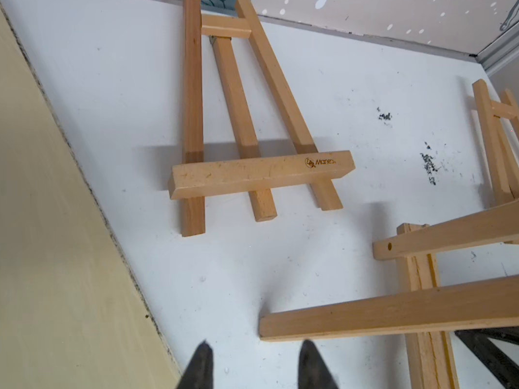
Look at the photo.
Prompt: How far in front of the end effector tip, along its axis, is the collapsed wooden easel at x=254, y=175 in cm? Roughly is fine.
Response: ~20cm

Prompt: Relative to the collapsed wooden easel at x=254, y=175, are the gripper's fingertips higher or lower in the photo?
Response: lower

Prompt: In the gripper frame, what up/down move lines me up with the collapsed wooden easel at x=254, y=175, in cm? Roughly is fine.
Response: down by 5cm

